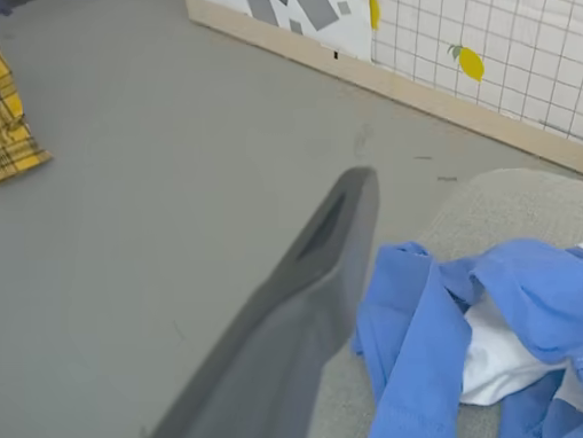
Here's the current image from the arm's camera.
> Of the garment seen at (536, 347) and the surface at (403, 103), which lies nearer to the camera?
The garment seen at (536, 347)
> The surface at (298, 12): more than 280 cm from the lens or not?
Nope
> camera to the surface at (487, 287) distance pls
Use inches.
12.3 in
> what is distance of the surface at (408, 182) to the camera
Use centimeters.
101.0 cm
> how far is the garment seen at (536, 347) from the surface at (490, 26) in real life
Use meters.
0.785 m
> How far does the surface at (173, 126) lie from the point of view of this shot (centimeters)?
118.8 cm
